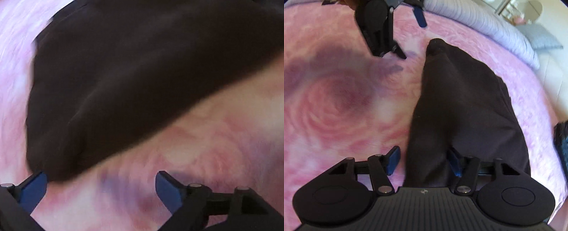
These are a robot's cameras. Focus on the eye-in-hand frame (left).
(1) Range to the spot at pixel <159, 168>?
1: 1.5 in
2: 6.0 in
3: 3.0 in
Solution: 2
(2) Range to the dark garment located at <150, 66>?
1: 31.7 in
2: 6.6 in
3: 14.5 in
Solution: 2
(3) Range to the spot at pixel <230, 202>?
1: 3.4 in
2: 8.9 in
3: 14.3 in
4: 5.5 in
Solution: 1
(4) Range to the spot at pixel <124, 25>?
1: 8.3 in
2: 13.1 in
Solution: 1
